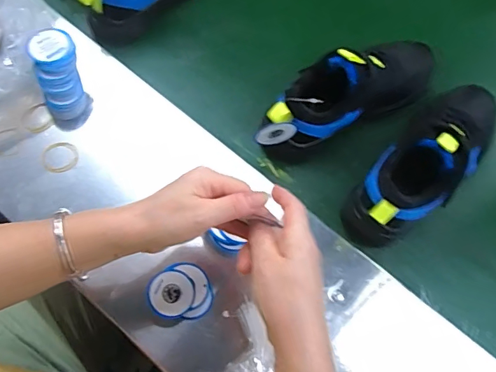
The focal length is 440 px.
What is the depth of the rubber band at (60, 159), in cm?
53.9
